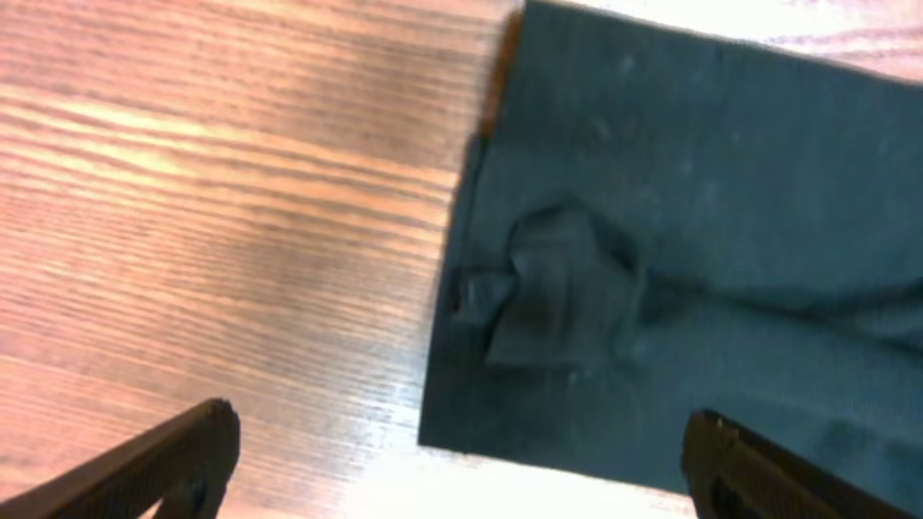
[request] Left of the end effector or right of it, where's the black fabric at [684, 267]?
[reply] right
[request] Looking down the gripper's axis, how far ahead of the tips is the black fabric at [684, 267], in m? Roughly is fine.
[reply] 0.07 m
